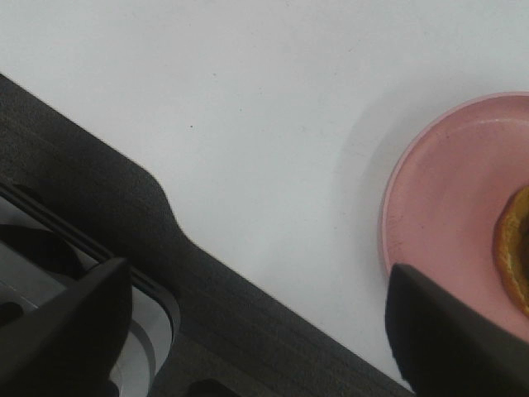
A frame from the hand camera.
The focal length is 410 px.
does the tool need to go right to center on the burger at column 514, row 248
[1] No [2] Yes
[2] Yes
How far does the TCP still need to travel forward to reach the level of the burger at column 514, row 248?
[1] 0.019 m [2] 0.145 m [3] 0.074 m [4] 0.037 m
[2] 0.145 m
